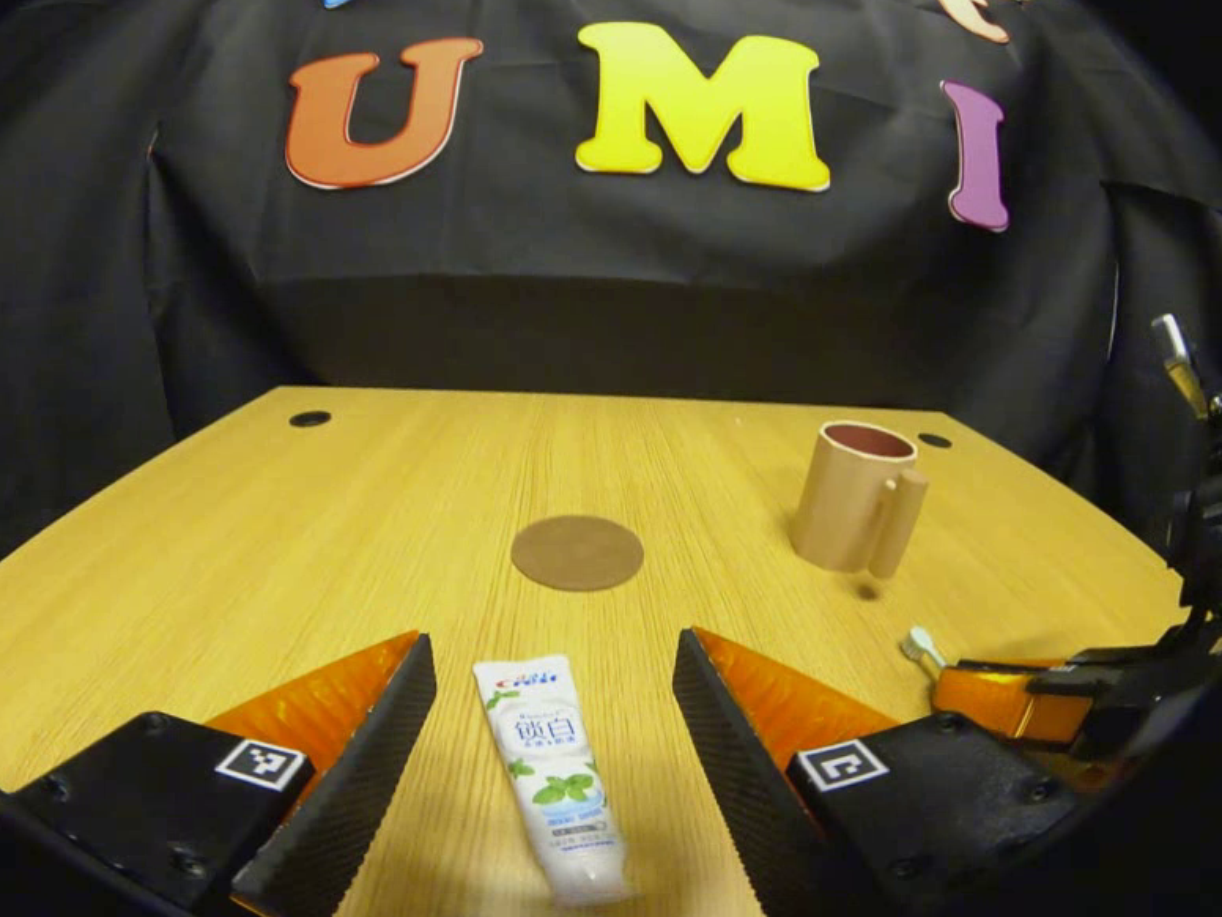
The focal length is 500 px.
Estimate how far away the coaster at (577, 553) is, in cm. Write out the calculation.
Actual size ≈ 9.1 cm
Opposite edges: (511, 553), (643, 553)
Apparent size = 643 - 511 = 132 px
Distance = focal length · actual size / apparent size = 500 · 9.1 / 132 = 34.5 cm
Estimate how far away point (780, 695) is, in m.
0.10
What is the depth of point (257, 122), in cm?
50.5
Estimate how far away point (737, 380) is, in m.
0.70
